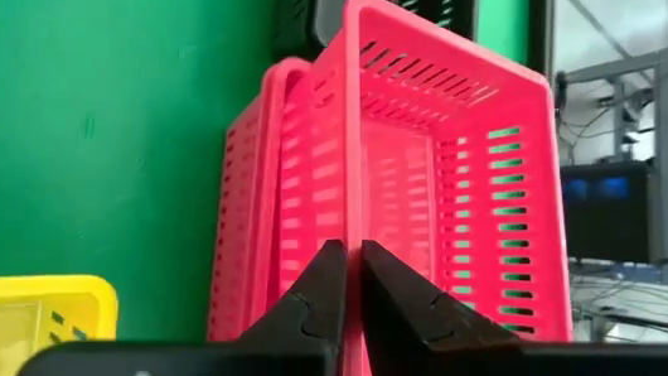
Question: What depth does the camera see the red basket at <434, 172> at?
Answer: 20.1 cm.

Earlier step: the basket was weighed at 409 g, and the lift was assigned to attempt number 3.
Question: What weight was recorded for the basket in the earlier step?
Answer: 409 g.

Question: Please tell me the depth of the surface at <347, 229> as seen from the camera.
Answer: 9.9 cm.

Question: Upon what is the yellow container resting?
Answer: A green surface.

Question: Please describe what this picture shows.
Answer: The picture shows a dark gripper at the rim of a pinkish-red slotted plastic basket, with another basket of the same colour beside it, a yellow container on a green surface, and equipment with cables in the background.

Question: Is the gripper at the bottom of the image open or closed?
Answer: It appears closed.

